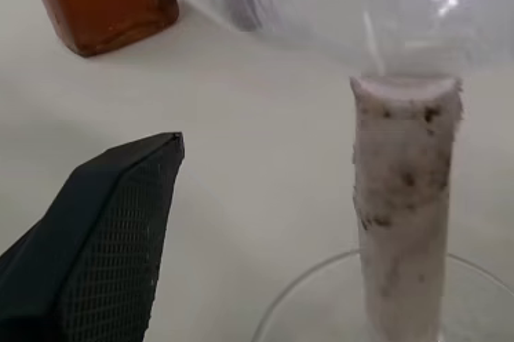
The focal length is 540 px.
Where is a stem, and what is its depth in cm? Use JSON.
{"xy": [407, 115], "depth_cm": 7.6}
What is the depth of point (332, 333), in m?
0.125
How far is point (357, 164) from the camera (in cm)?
8.6
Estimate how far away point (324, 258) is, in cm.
13.8
